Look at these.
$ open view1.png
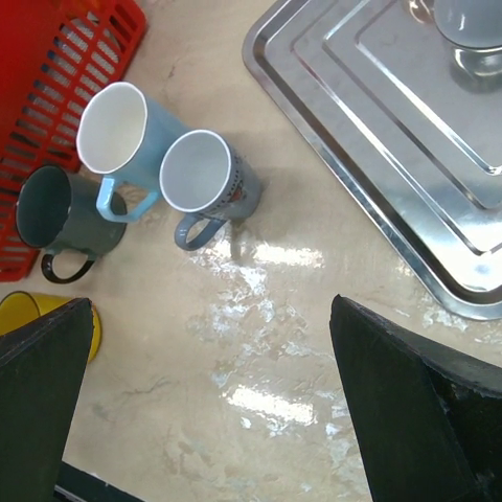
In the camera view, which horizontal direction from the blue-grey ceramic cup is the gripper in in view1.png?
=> right
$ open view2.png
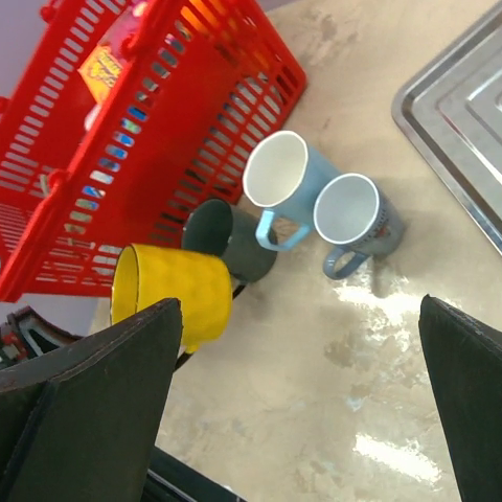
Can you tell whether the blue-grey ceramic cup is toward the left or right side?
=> right
